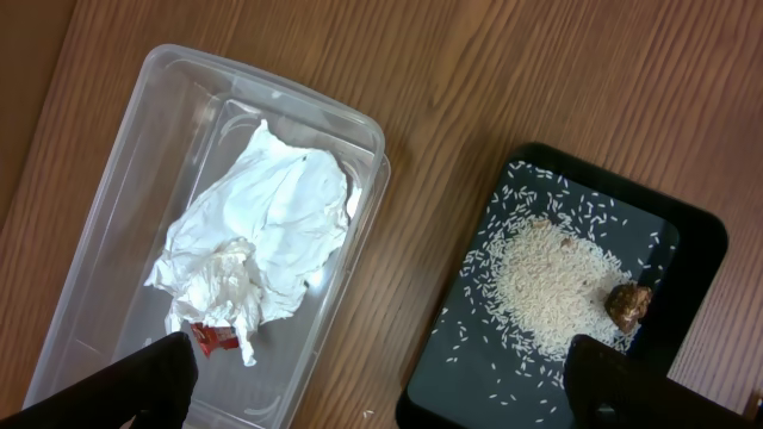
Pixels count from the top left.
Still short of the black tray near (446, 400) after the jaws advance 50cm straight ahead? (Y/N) N
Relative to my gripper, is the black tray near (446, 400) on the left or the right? right
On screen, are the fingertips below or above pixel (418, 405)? above
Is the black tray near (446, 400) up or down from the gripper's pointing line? down
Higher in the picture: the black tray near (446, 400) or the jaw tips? the jaw tips
